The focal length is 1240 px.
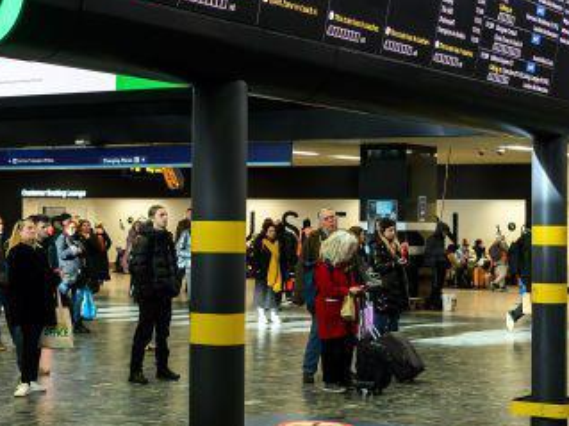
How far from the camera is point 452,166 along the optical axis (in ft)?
105

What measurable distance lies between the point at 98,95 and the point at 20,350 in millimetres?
9367

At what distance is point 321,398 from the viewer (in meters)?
11.6

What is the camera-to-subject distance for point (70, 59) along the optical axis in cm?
508

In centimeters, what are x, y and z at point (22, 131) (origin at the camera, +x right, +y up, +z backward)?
(-467, 149, -2250)

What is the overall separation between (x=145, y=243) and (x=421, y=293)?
39.4 feet

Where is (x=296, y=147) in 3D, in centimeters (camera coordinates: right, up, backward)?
(25, 128, -2390)

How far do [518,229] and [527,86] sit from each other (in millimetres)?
23575

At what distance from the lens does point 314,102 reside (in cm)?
675

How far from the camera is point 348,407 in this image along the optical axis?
11.0 meters

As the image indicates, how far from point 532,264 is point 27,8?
18.4 feet

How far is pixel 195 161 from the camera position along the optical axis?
6.07 metres

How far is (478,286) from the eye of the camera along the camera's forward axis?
104 feet

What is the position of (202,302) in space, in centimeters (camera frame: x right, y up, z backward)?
(-38, -41, -593)

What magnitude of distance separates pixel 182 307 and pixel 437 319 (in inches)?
217

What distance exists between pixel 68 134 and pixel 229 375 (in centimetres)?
1654

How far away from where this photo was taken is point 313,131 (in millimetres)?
20612

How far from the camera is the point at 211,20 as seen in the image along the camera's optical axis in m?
5.39
